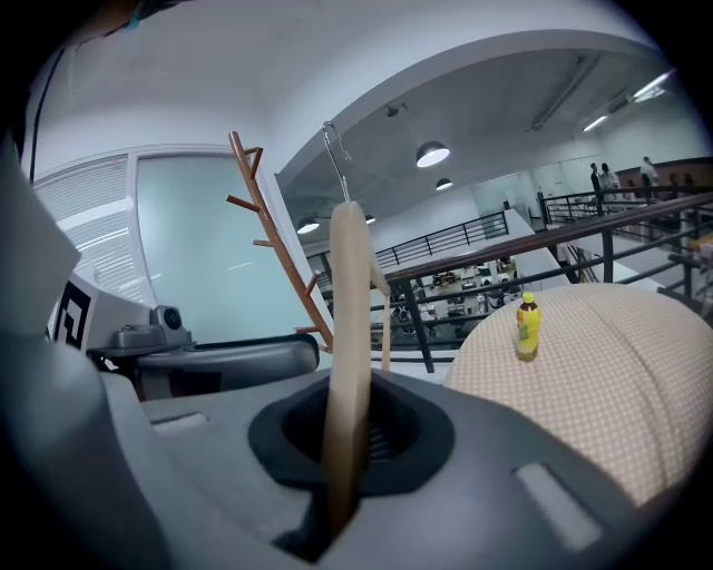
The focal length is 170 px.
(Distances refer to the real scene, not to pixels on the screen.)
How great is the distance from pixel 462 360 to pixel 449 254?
673.0 centimetres

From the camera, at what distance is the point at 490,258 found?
2.722 feet

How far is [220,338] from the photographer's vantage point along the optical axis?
0.801 meters

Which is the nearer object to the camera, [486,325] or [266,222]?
[266,222]

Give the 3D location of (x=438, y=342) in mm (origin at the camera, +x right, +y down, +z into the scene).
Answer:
(613, 456, 1171)

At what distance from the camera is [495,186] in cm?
455.7

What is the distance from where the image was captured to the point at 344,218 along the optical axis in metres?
0.094

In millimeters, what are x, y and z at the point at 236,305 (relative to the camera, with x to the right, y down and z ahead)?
(-769, 147, 931)

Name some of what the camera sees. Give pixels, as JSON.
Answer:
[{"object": "beige checked cloth", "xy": [607, 362]}, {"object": "hanger", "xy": [348, 324]}, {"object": "yellow bottle", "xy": [526, 324]}, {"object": "hook", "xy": [332, 150]}]

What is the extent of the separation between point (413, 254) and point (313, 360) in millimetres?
7341

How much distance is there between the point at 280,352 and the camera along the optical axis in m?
0.086

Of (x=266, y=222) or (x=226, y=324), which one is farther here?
(x=226, y=324)

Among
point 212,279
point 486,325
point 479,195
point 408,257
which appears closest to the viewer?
point 486,325

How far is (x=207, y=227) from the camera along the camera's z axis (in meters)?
0.836

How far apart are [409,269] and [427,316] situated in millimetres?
6113

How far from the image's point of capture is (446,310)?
264.11 inches

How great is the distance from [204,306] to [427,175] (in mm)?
6722

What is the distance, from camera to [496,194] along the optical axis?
4.645 metres
